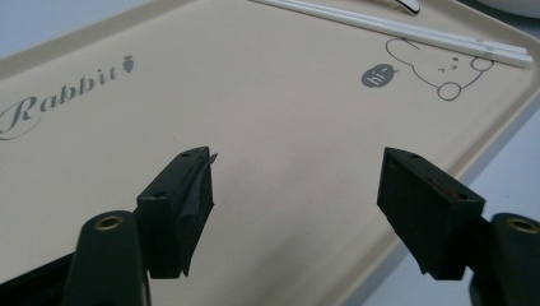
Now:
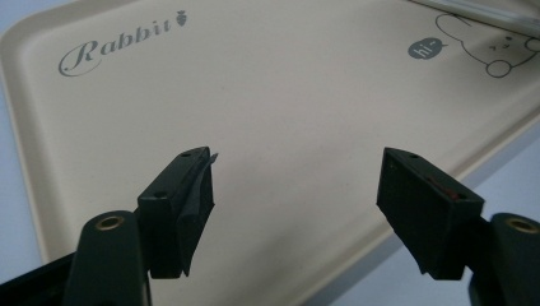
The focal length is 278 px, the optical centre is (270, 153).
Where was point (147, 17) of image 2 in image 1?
[91, 65]
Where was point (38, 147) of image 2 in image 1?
out of view
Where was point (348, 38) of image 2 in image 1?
[301, 72]
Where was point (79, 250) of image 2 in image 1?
on the gripper
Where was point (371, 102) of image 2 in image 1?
[328, 138]
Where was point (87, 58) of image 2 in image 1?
[24, 116]
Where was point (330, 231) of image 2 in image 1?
[295, 289]
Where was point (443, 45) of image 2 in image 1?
[395, 71]
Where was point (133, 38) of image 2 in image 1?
[76, 90]
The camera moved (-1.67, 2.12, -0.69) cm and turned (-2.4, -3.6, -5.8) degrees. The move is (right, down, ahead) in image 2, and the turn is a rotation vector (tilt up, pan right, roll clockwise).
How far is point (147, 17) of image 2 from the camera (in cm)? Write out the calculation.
Same point in image 1: (91, 65)
Lens distortion: small
Corrected for the turn = (91, 65) rotated by (2.4, 3.6, 5.8) degrees = (122, 39)
Disparity in x = 122 - 147 = -25 px
Pixels from centre = 122 - 270 = -148 px
Depth = (focal length * move right - pixels from centre * move ahead) / disparity = (278 * (-1.67) - (-148) * (-0.69)) / (-25) = (-464.26 - 102.12) / (-25) = -566.38 / (-25) = 22.7 cm
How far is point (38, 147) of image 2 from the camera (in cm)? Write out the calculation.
Same point in image 1: out of view, so can't triangulate
Estimated depth ~ 16.3 cm
